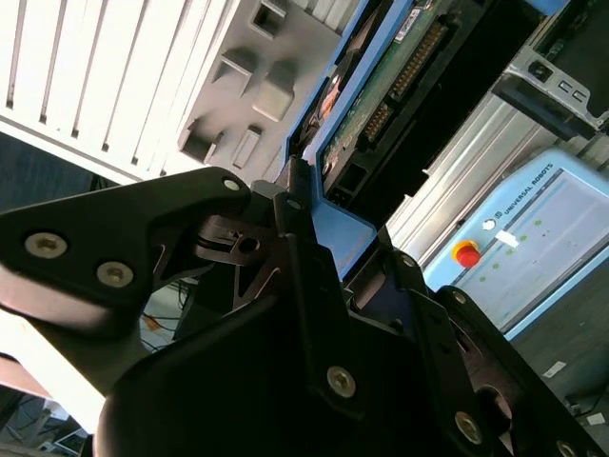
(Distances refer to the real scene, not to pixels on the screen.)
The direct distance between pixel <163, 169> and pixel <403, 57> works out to 450 millimeters.
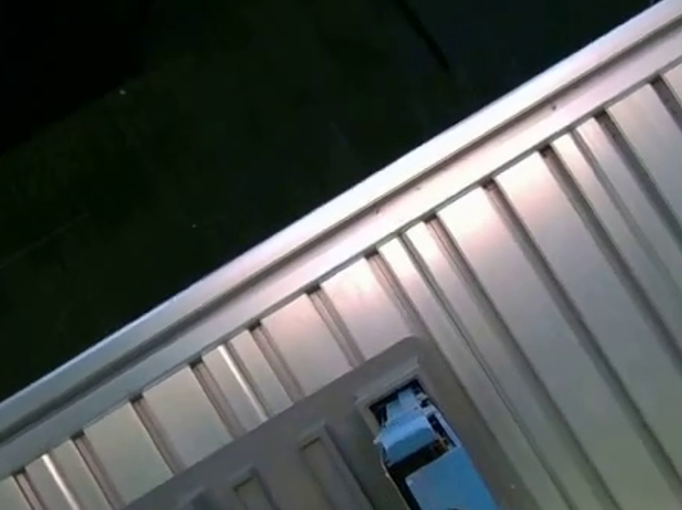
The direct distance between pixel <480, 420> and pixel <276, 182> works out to 929 millimeters.
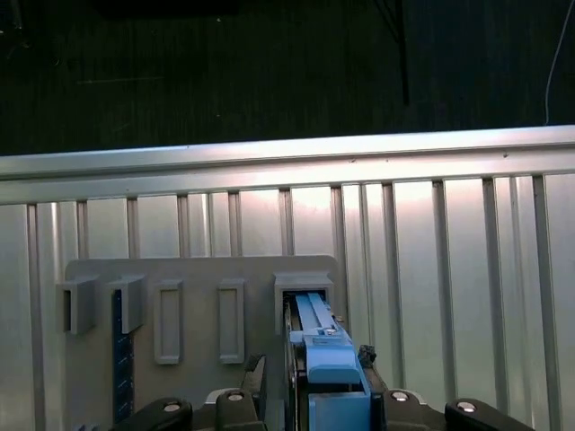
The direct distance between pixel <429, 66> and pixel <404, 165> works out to 1018 millimeters.
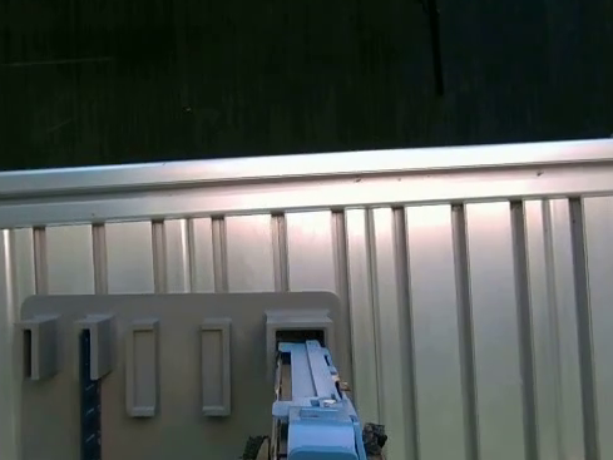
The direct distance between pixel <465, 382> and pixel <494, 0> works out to 1161 millimeters.
